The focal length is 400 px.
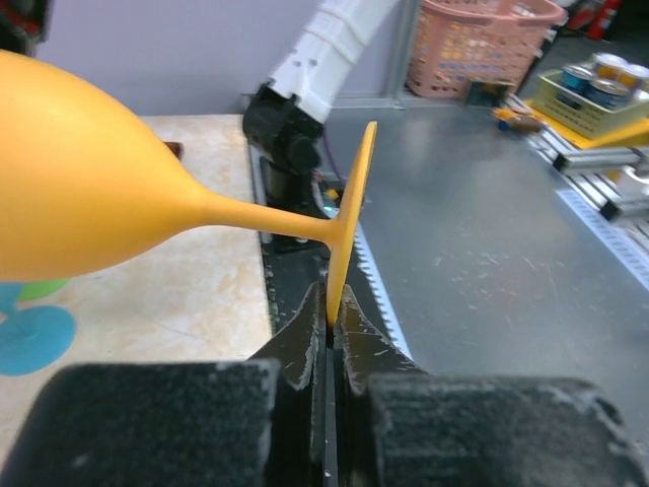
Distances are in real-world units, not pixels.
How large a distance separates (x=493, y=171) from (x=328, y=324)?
616 millimetres

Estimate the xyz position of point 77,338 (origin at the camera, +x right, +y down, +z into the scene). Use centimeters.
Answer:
(-24.3, 9.1, 37.8)

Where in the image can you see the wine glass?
(91, 203)

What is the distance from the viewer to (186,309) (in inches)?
16.25

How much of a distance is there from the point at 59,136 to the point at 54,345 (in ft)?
1.126

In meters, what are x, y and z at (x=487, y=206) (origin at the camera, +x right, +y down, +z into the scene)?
(0.231, -0.055, 0.578)

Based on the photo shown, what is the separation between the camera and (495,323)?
1.425 ft

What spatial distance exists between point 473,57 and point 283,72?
1.583 feet

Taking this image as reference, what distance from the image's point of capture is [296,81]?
0.419 metres

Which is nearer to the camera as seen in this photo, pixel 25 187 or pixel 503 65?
pixel 25 187

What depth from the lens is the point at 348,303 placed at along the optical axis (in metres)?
0.121

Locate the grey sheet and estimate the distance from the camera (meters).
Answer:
(487, 254), 0.509 meters

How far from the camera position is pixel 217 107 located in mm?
742

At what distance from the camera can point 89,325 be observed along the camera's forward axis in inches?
15.33

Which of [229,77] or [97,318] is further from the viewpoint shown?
[229,77]

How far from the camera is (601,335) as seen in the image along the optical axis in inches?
17.20

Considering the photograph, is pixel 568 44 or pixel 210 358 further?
pixel 568 44

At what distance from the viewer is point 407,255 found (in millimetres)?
494

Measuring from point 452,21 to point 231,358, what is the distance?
66.7 cm
